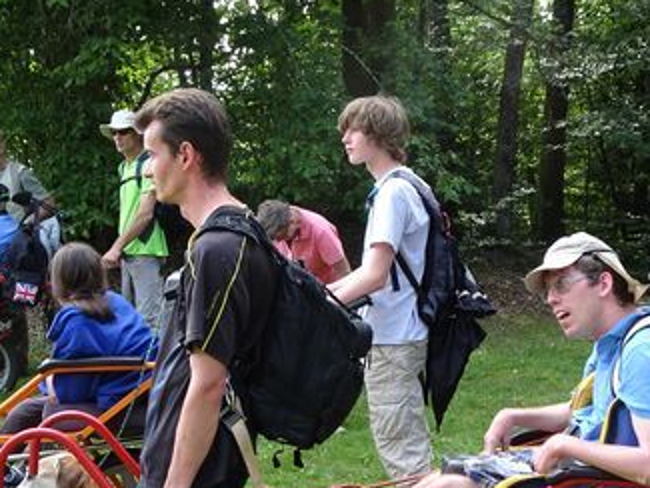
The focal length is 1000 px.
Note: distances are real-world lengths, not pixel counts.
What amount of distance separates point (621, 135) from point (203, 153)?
42.8 feet

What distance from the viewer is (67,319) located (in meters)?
4.78

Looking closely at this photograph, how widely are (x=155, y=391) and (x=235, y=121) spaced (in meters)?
9.38

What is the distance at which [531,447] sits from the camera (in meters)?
3.57

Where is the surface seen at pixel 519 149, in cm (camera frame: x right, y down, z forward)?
(369, -181, 1877)

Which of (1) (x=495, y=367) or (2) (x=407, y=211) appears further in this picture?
(1) (x=495, y=367)

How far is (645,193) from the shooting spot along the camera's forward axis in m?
17.7

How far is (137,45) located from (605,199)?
409 inches

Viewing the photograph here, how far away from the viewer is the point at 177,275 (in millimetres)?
2969

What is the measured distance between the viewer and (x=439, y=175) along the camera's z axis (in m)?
12.2

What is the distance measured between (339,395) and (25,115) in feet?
31.5

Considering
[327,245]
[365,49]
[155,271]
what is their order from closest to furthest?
1. [327,245]
2. [155,271]
3. [365,49]

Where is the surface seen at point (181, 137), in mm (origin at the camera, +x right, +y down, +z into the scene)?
(-385, -288, 2763)

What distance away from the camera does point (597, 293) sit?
10.3 ft

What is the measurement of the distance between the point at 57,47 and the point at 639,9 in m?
8.71

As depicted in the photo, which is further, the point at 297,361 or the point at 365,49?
the point at 365,49

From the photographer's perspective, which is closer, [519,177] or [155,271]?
[155,271]

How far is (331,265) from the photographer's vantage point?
573cm

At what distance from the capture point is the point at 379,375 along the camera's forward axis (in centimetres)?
451

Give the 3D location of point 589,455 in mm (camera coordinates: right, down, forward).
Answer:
(760, 608, 2792)

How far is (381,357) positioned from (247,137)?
7.88 m

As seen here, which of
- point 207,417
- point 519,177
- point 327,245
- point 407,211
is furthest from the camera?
point 519,177

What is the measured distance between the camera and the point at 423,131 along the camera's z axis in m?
12.6
